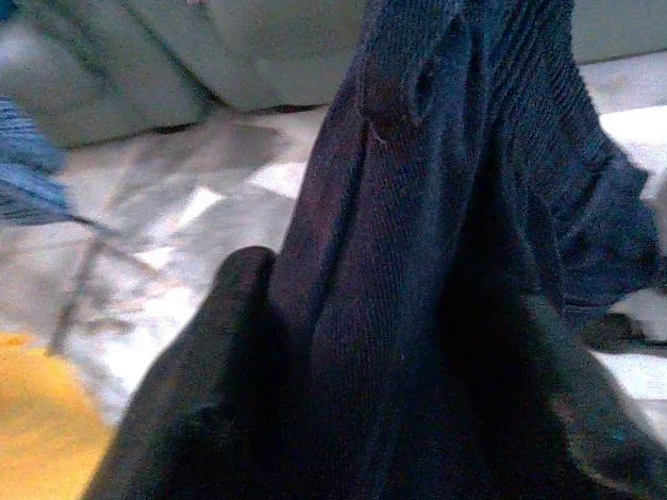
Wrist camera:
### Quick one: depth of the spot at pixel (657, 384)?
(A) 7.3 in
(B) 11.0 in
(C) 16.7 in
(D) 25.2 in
(D) 25.2 in

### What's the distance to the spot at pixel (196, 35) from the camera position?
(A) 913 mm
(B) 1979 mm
(A) 913 mm

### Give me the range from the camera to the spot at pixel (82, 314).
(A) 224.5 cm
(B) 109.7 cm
(B) 109.7 cm

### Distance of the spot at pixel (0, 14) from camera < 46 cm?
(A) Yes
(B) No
(B) No

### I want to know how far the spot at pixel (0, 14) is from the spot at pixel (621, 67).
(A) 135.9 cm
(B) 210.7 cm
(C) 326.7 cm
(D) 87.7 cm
(A) 135.9 cm

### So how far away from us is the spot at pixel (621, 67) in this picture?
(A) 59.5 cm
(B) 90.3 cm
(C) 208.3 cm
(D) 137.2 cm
(B) 90.3 cm

